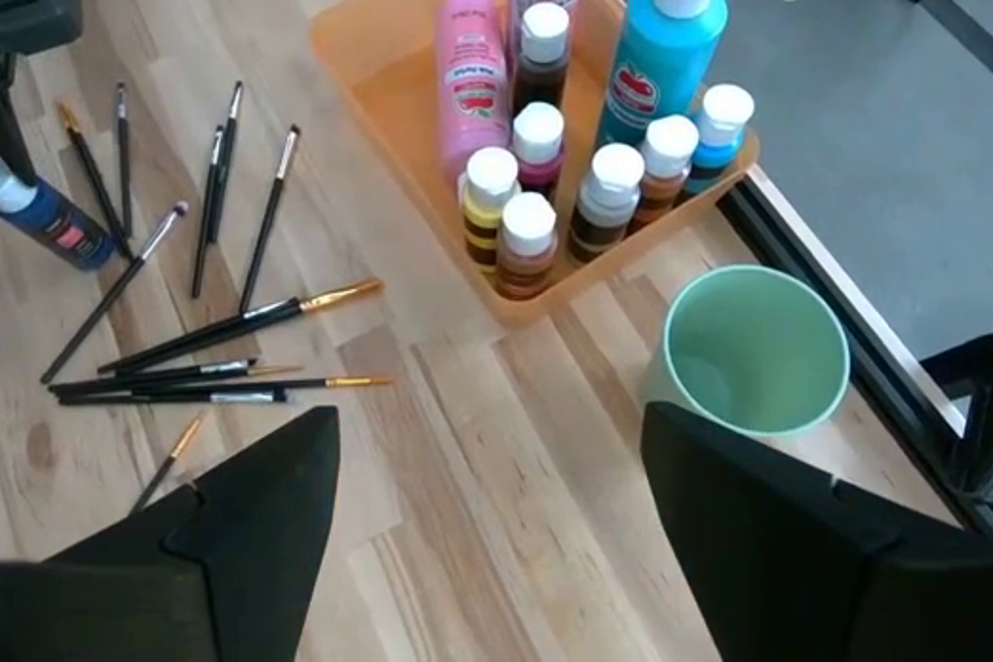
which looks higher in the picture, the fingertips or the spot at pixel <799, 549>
the fingertips
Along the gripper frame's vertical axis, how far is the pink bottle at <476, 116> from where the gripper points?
up 3.8 cm
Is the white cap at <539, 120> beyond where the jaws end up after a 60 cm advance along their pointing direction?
no
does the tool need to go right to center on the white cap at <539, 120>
yes
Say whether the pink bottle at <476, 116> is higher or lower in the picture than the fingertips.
higher
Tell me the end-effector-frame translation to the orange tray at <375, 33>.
left 6.2 cm, up 9.3 cm and forward 39.9 cm
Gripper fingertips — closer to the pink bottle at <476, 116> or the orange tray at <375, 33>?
the pink bottle
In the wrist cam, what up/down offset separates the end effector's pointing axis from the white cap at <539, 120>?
up 3.9 cm
